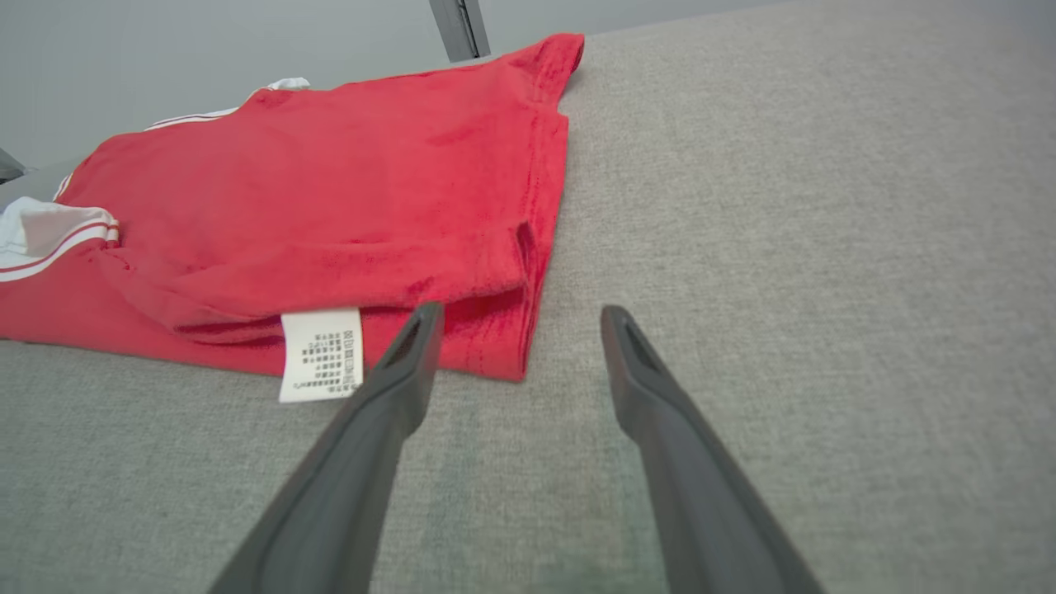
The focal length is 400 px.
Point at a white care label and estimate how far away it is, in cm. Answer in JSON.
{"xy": [322, 355], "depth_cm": 13.7}
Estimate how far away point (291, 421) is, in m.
0.142
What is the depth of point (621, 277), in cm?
15.1
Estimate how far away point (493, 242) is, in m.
0.140
